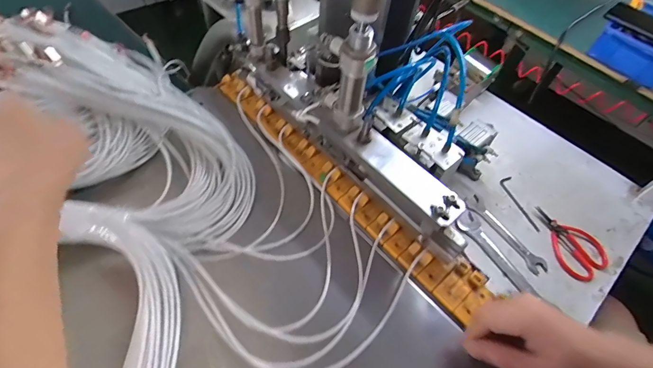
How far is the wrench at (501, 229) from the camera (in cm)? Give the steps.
Edge pixels: (467, 197), (544, 272)
Actual span across the line of sight: about 17.8 cm
Apparent span = sqrt((544 - 467)^2 + (272 - 197)^2) = 107 px
Focal length: about 350 px
Depth = focal length * actual span / apparent span = 350 * 17.8 / 107 = 58.2 cm
